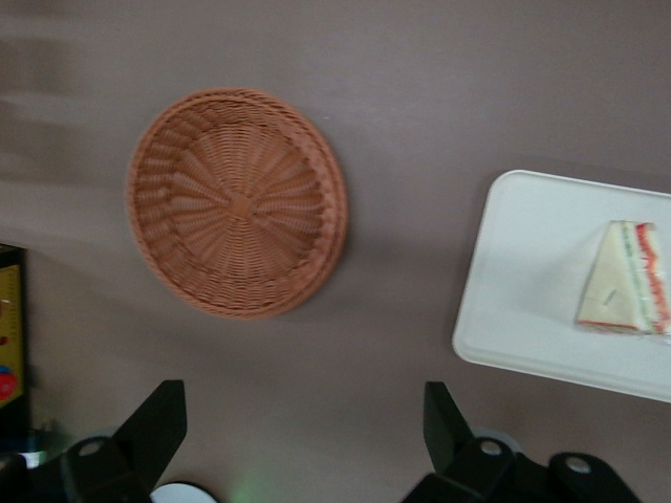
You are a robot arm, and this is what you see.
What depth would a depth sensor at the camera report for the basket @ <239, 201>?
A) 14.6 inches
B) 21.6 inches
B)
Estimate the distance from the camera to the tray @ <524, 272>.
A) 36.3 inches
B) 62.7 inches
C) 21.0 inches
C)
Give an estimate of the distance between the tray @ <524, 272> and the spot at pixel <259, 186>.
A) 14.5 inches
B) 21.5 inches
A)
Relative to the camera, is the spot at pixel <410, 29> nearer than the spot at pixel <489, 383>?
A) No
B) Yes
B)
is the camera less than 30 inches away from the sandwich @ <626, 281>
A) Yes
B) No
A)
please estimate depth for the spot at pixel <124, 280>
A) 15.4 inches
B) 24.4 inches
B)
